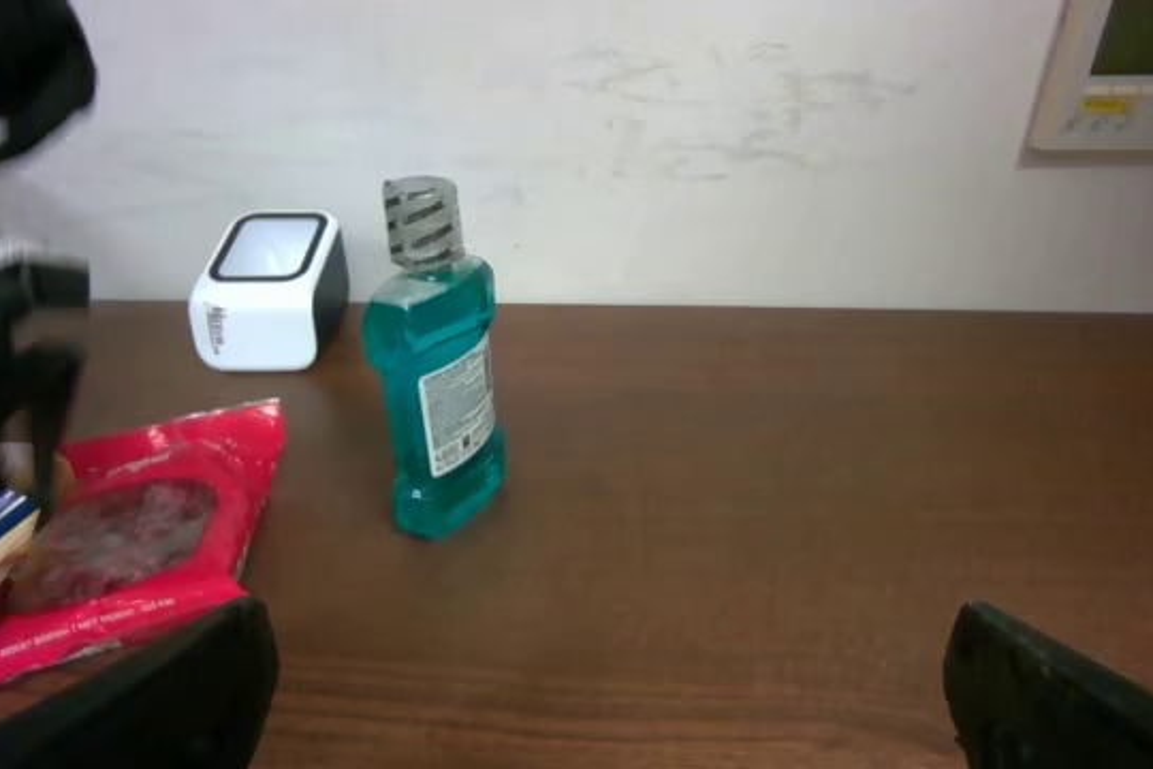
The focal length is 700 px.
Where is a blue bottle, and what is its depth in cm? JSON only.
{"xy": [430, 310], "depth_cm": 30.1}
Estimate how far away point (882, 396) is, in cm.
49.1
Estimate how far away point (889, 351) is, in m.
0.553
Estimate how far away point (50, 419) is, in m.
0.287
